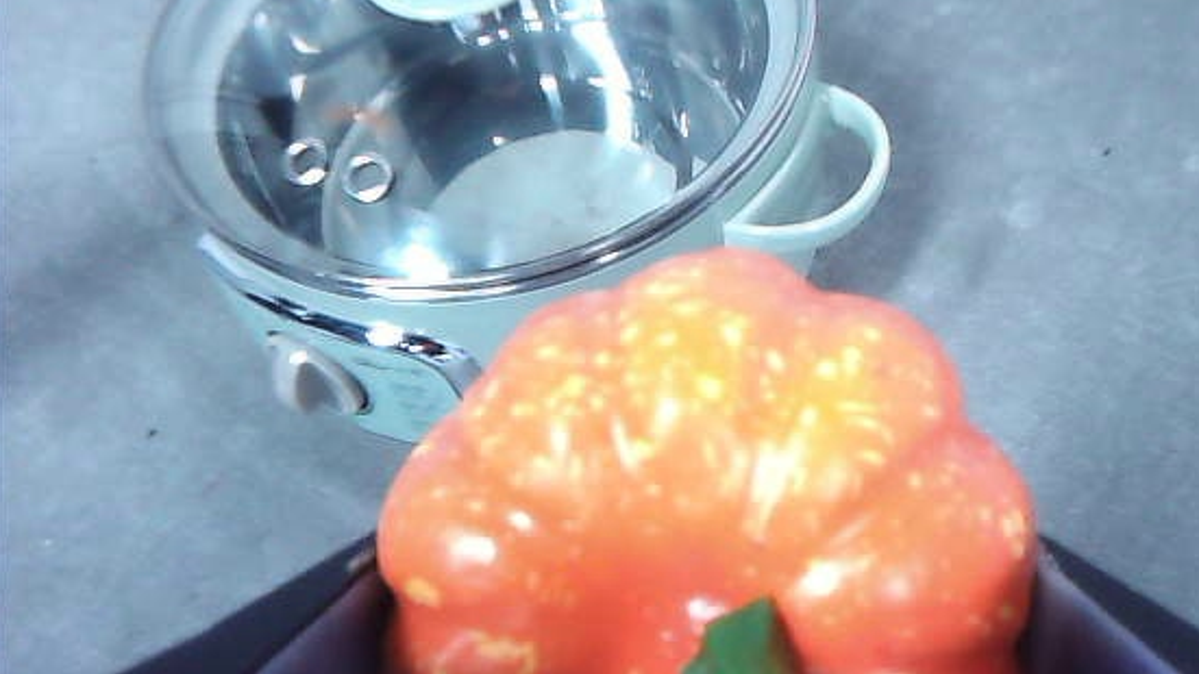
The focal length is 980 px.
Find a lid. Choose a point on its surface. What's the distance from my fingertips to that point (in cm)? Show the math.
Where the fingertips would meet: at (706, 548), depth ≈ 13.4 cm
Lid: at (464, 68), depth ≈ 46.7 cm
Forward = object depth − fingertip depth = 46.7 − 13.4 = 33.3 cm
Right of the fingertips ≈ -11.5 cm
Down from the fingertips ≈ -16.4 cm
Distance = √(forward² + right² + down²) = √(33.3² + (-11.5)² + (-16.4)²) = 38.9 cm
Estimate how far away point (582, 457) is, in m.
0.111
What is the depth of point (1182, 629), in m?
0.109
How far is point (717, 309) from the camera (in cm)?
11.8
